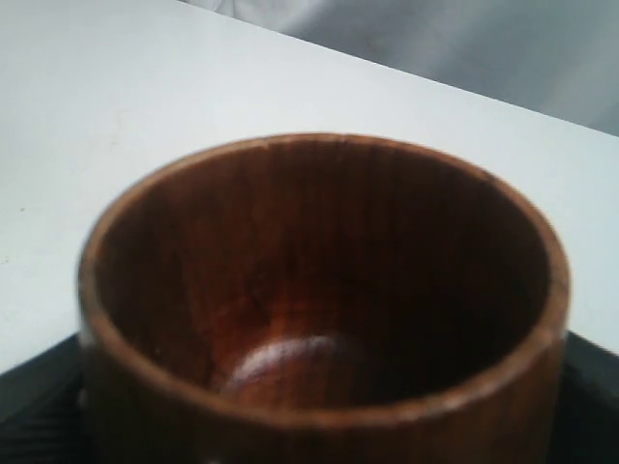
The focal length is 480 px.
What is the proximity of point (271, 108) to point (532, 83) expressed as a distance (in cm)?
37.1

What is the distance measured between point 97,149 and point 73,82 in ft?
0.333

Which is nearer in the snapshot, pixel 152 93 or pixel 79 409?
pixel 79 409

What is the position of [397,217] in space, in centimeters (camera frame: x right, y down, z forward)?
(2.0, 0.1, 10.8)

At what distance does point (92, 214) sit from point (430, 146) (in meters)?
0.172

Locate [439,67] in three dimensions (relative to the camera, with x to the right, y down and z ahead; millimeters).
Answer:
(164, -181, 599)

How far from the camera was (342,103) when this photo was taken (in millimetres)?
306

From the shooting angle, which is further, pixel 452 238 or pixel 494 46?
pixel 494 46

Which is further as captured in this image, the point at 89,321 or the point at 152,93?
the point at 152,93

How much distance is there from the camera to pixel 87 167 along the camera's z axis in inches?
8.74

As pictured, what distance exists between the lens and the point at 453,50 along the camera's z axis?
579mm

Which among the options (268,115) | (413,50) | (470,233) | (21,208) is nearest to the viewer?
(470,233)

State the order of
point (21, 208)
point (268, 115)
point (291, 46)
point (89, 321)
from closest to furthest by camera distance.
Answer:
point (89, 321) → point (21, 208) → point (268, 115) → point (291, 46)

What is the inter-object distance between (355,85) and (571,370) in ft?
0.930

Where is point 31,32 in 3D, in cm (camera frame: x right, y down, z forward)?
(-23.1, -15.0, 40.1)

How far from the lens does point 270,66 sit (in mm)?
363

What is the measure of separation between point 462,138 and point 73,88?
0.240 meters

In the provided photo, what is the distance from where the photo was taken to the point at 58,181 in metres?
0.211

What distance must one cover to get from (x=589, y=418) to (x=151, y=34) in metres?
0.431

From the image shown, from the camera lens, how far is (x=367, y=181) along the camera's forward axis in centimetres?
10.7

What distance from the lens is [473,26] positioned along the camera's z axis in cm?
55.4

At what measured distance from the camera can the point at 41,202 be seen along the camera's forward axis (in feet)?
0.646

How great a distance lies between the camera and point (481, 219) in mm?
95
